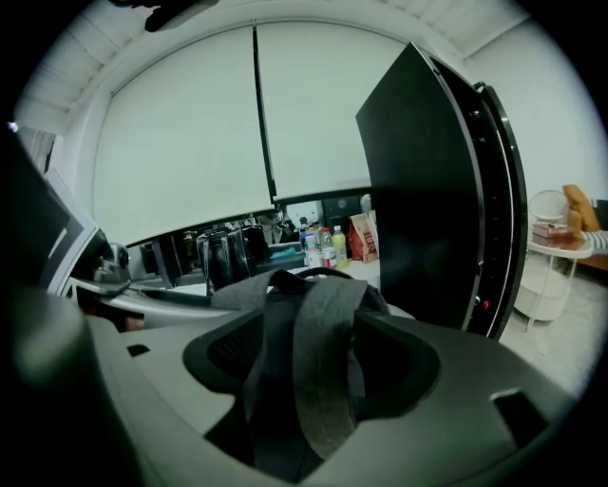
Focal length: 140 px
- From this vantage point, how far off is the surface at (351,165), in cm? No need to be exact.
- That's 70 centimeters.
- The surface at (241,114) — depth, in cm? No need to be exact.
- About 61 centimeters from the camera.
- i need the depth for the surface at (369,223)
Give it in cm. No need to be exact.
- The surface at (369,223) sits about 72 centimeters away.
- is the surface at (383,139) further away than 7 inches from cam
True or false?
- True.
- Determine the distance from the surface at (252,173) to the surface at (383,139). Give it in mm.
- Close to 595 millimeters.
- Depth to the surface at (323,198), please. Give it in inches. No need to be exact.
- Close to 29 inches.
